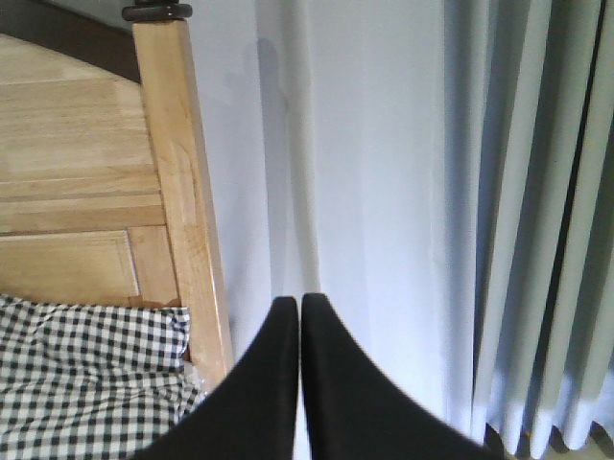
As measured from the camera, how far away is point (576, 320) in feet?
3.485

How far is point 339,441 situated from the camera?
62 millimetres

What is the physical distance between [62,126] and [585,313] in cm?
107.2

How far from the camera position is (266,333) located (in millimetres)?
97

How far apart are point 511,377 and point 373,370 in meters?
1.160

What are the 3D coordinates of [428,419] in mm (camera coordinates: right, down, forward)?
(18, 30, 68)

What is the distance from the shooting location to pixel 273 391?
7.6 centimetres

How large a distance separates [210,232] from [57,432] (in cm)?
33.2

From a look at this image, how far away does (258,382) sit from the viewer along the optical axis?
0.259 ft

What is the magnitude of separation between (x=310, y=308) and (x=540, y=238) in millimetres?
956

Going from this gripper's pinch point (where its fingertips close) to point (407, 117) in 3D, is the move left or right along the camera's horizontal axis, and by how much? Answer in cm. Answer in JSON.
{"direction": "right", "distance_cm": 17.9}

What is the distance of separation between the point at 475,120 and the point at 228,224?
0.475 meters

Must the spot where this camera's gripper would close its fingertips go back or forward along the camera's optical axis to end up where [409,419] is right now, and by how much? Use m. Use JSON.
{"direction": "back", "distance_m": 0.053}

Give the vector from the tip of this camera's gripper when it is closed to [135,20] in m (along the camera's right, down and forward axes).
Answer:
(-0.209, -0.274, 0.499)

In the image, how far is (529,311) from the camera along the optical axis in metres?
1.005

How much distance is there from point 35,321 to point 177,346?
22.3cm

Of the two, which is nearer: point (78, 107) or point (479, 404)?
point (78, 107)

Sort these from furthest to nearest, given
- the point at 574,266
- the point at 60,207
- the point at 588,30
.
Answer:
the point at 574,266
the point at 588,30
the point at 60,207

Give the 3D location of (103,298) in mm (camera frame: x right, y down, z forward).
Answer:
(-323, 149, 797)

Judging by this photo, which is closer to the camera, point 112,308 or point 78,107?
point 78,107

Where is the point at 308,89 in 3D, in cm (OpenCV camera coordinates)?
(1.6, -18.4, 73.4)

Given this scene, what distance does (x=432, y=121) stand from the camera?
78.3 cm

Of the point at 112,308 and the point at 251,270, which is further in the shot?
the point at 251,270

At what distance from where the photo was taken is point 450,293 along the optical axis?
0.983 m

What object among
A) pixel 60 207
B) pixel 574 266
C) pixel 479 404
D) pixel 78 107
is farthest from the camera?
pixel 479 404

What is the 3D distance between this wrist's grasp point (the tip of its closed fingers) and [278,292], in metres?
0.787

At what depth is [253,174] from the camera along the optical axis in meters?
0.854
